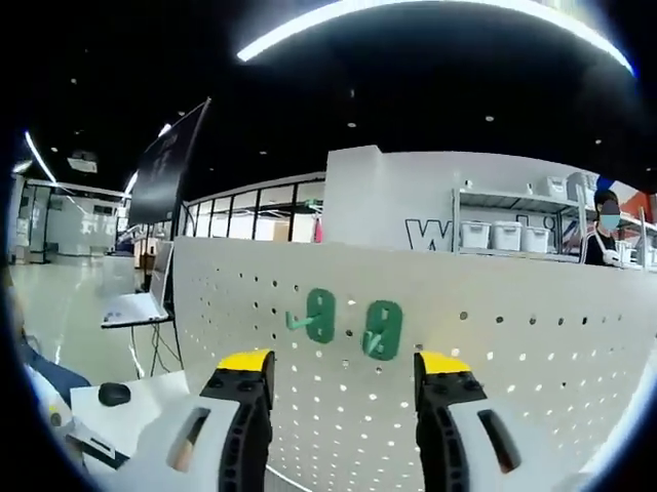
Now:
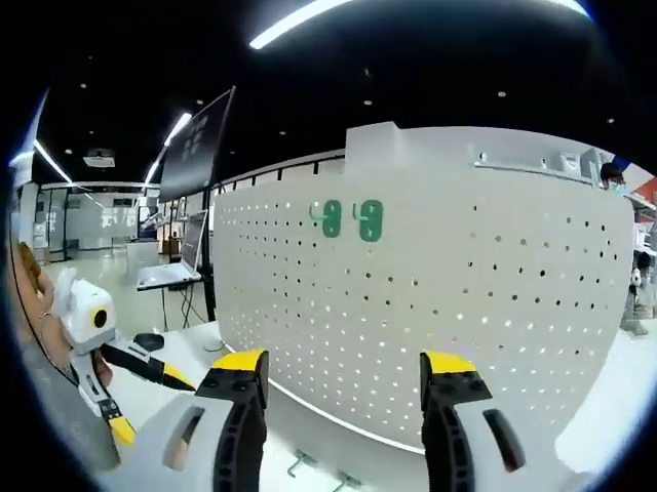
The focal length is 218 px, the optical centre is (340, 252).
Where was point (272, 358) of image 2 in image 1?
hidden
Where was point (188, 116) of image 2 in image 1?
[168, 126]
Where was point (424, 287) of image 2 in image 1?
hidden
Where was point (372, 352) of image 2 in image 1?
[372, 462]
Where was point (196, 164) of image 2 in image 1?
[162, 186]
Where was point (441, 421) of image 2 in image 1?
on the gripper
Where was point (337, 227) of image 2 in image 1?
[327, 330]
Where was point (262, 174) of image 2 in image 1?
[241, 194]
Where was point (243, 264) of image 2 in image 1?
[206, 335]
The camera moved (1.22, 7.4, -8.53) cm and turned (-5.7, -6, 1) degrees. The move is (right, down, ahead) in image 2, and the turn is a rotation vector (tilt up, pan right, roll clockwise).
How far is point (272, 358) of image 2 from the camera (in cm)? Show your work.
In image 1: hidden, so can't triangulate
Depth: about 34.5 cm
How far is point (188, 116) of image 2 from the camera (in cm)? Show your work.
In image 1: (168, 126)
Lens distortion: too large to triangulate
Depth: about 193.1 cm
